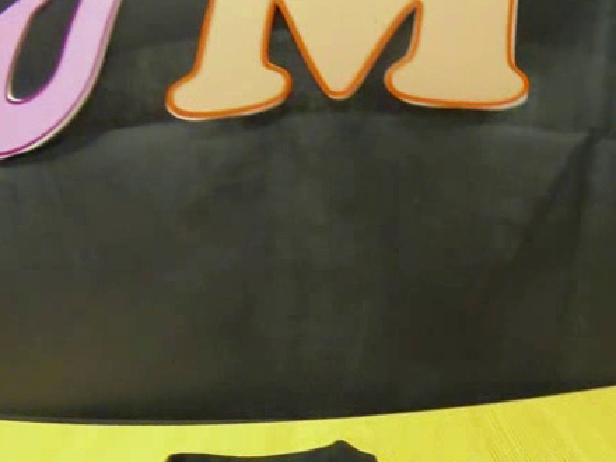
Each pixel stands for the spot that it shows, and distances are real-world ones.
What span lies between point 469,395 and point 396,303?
15.9 centimetres

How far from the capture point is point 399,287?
411 mm

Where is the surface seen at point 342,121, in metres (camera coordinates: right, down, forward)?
(0.023, -0.111, 0.390)

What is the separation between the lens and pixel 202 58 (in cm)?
39.5

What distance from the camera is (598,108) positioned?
0.361 meters

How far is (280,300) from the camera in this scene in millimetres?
425

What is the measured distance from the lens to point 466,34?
35.8cm

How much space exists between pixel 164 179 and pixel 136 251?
3.12 inches

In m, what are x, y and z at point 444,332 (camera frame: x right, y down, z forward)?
(0.136, 0.116, 0.420)

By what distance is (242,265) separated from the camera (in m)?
0.422

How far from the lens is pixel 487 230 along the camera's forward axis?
39.7 cm

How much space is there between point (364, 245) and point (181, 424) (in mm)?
286

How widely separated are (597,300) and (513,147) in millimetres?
218

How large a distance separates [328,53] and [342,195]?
0.495 feet

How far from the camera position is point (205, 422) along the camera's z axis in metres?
0.462

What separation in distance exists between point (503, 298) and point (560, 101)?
237 mm

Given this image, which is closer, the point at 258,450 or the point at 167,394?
the point at 258,450

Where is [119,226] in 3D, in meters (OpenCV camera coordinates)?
(-0.192, -0.017, 0.421)

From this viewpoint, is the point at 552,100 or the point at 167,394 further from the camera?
the point at 167,394

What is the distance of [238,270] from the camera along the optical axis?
0.422 m
